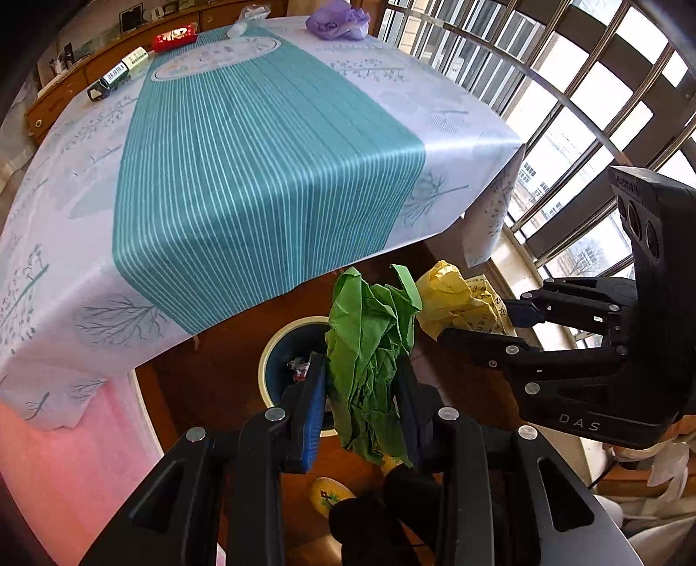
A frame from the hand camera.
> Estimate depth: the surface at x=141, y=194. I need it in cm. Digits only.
11.8
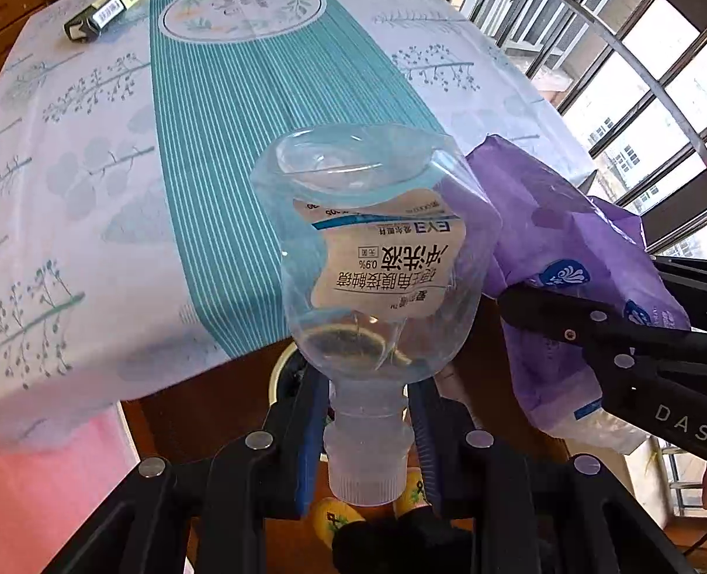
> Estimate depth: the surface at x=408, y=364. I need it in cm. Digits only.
9.6
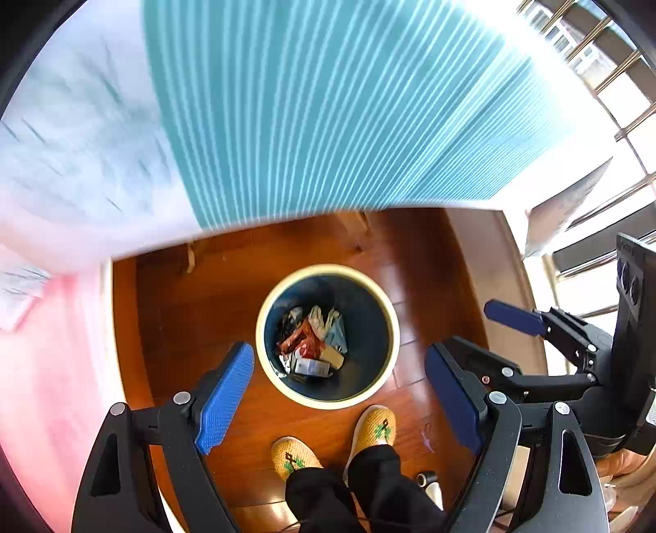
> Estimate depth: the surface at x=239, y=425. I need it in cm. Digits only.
54.0
